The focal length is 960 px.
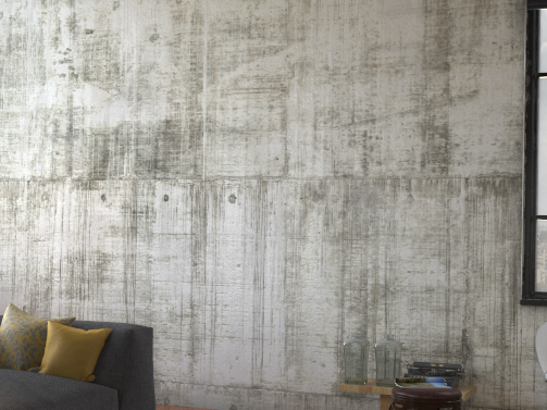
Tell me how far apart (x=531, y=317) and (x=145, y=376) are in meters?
2.97

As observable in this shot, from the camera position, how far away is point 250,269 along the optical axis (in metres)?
7.68

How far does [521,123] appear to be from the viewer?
6.98 meters

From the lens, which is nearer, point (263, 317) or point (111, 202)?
point (263, 317)

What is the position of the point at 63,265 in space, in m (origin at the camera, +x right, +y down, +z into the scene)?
(-1.82, 0.53, 8.31)

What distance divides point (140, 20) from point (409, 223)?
2.89 meters

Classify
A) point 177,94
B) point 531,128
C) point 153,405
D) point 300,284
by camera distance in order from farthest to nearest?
point 177,94 > point 300,284 > point 531,128 > point 153,405

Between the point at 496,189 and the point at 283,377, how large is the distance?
2.18 m

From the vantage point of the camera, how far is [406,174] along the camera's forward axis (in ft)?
23.8

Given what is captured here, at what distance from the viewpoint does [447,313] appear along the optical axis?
23.3ft

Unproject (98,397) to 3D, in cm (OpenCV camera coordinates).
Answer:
(-91, 101, 501)

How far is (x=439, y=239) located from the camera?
23.4 ft

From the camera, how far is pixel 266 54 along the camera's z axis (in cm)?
773

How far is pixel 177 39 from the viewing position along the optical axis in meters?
8.03

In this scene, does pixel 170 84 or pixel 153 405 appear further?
pixel 170 84

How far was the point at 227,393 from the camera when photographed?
25.2 ft

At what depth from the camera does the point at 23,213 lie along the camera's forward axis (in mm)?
8490

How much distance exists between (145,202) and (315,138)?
1577mm

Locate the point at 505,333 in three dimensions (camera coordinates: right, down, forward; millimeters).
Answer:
(1664, 923, 6932)

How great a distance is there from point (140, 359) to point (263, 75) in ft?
10.3

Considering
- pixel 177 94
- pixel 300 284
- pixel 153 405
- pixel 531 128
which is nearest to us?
pixel 153 405

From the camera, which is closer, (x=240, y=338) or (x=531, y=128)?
(x=531, y=128)

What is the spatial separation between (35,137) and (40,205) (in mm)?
601
